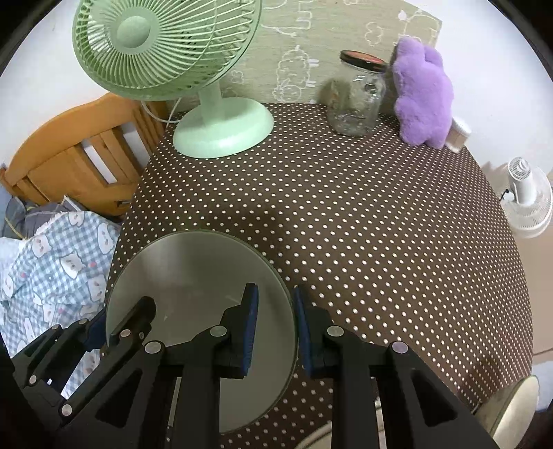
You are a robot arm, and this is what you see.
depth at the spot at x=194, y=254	5.5 inches
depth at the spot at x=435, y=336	6.6 inches
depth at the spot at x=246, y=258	5.0 inches
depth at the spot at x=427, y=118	10.2 inches
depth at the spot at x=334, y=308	7.4 inches
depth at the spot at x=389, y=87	12.2 inches
